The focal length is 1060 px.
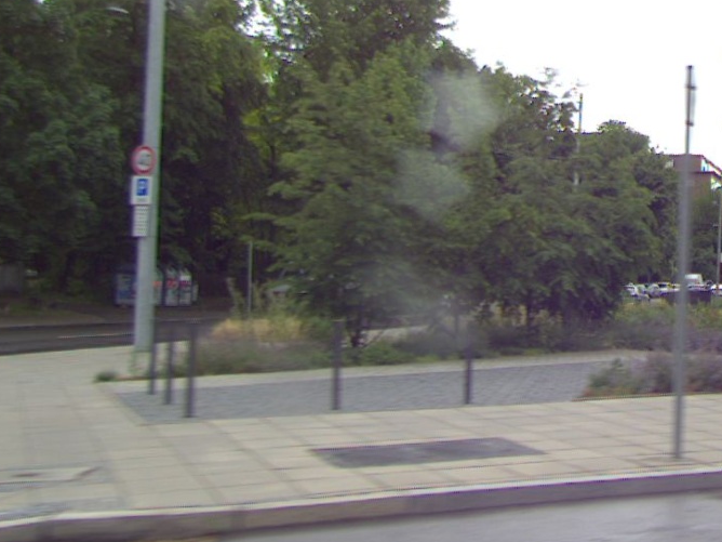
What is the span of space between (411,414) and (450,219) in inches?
383

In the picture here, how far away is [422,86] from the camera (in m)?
49.4

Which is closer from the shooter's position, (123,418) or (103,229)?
(123,418)

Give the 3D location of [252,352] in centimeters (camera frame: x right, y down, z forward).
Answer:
(-165, 125, 1794)

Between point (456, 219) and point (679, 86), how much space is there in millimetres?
12856

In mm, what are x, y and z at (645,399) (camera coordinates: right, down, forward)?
(3361, 1473, 12273)

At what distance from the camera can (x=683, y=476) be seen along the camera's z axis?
778cm

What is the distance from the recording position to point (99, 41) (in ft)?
143

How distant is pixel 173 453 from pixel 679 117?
16.3ft

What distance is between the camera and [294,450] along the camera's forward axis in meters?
9.41

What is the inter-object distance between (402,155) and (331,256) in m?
2.38

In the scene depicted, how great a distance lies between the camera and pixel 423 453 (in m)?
9.17

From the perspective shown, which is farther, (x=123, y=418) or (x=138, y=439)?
(x=123, y=418)

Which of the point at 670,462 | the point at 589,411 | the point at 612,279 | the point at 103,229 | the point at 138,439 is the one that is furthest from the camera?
the point at 103,229

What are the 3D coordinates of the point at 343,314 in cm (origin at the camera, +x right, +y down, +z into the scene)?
(-26, 76, 2044)

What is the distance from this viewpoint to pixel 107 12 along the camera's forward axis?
135 ft

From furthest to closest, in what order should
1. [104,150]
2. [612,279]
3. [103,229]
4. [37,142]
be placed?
[103,229]
[104,150]
[37,142]
[612,279]

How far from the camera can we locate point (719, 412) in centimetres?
1113

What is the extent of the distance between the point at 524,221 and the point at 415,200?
2.21m

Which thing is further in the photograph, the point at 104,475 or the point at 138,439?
the point at 138,439

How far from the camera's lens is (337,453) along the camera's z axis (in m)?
9.16

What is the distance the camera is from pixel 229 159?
50.4 meters

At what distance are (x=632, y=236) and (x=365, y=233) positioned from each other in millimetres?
8946
